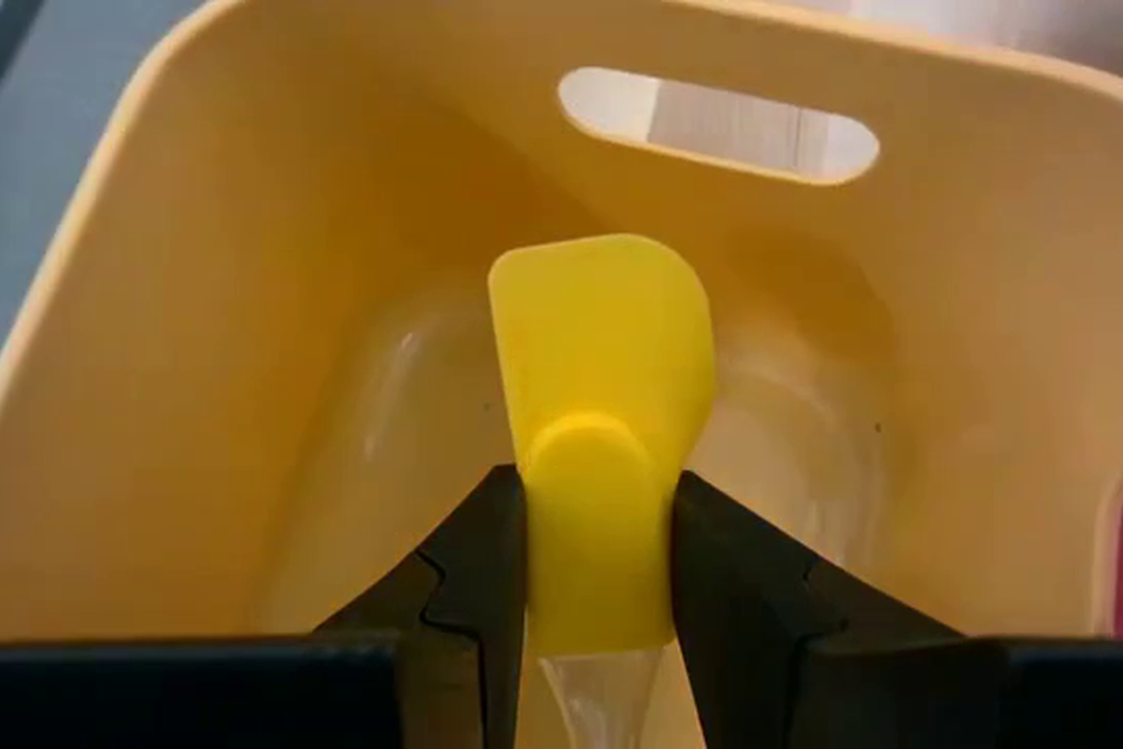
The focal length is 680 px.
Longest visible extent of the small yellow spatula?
~58 millimeters.
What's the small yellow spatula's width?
~26 millimeters.
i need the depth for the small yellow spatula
~95 millimeters.
